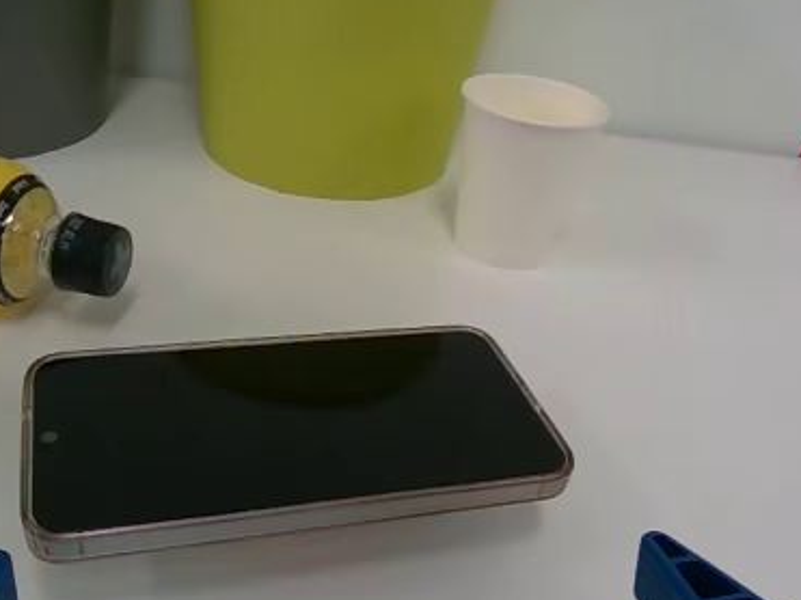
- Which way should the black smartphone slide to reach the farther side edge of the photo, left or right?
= right
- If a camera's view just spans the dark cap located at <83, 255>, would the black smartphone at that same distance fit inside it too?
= no
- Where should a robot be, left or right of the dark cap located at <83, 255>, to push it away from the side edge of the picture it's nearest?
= left
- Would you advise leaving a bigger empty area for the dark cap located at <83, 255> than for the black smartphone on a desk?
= no
